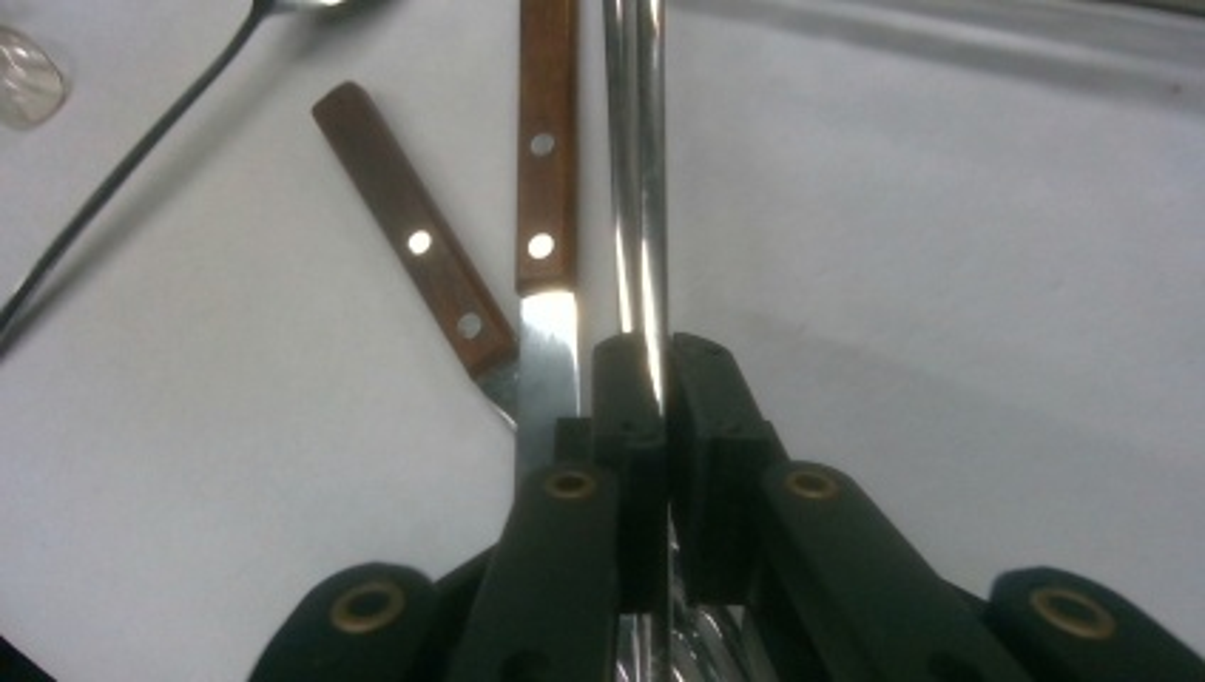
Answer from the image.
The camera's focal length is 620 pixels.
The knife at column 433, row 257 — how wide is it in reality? Approx. 1.4cm
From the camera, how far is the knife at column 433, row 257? Approx. 14.7cm
